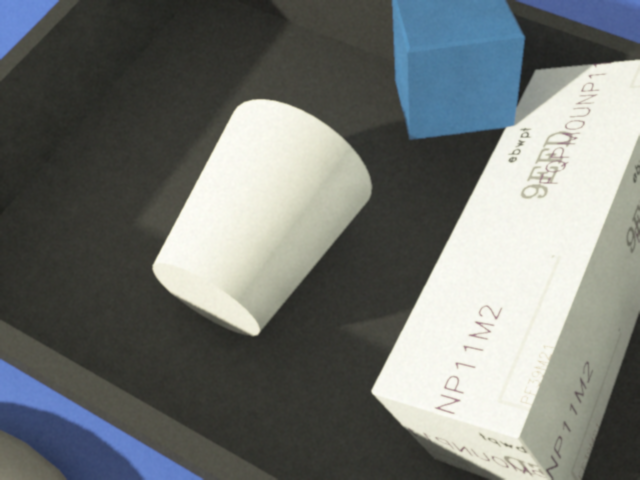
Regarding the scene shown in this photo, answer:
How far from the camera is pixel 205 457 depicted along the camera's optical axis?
0.269 metres

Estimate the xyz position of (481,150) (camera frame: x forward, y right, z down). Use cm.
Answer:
(42.4, 10.1, -5.6)

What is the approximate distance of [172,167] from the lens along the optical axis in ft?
1.385

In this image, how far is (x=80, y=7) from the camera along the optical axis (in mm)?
395

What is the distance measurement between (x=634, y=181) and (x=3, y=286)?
0.338m

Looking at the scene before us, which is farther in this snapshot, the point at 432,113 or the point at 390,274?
the point at 390,274

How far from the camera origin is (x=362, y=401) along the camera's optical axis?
351 mm

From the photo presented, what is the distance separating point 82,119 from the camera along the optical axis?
44.0 cm

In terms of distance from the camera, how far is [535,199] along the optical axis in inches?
12.50

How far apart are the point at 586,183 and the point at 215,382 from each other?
20.9 cm

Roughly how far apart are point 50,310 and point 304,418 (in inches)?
6.11

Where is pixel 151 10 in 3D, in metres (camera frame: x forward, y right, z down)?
(0.457, -0.114, -0.155)

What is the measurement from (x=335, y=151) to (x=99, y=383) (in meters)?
0.152

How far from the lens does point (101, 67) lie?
17.12 inches

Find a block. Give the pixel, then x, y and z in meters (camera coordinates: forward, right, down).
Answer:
(456, 65), at (0.329, 0.066, -0.085)

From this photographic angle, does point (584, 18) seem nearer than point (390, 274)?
No

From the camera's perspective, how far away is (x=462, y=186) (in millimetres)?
411

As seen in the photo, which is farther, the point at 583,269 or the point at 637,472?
the point at 637,472
